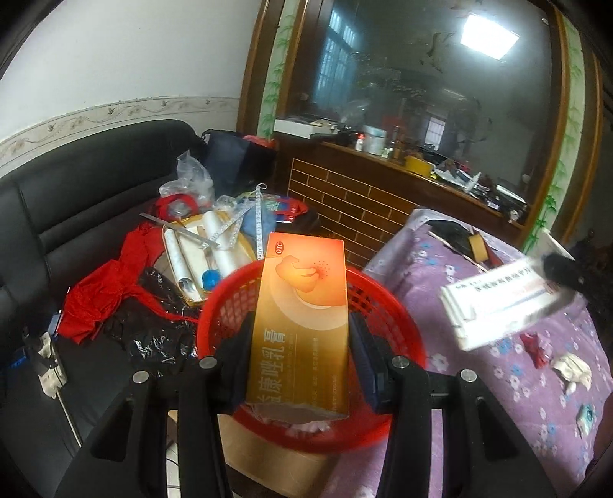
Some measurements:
Question: What's the distance to point x=389, y=118 from the camera position (centimetres)? Use a full sentence.
Answer: Point x=389, y=118 has a depth from the camera of 88.9 cm.

Question: what's the real distance point x=356, y=73 to point x=145, y=271
[centimetres] Use a full sentence.
Answer: The actual distance between point x=356, y=73 and point x=145, y=271 is close to 122.7 cm.

Question: Estimate the camera's range to point x=356, y=73. [centimetres] Use a full sentence.
Answer: The range from the camera to point x=356, y=73 is 87.7 cm.

Question: Find how much deeper point x=145, y=271 is than point x=297, y=344 in this image. [centimetres] Use a full sentence.
Answer: The additional distance from the camera to point x=145, y=271, beyond point x=297, y=344, is 50.4 cm.

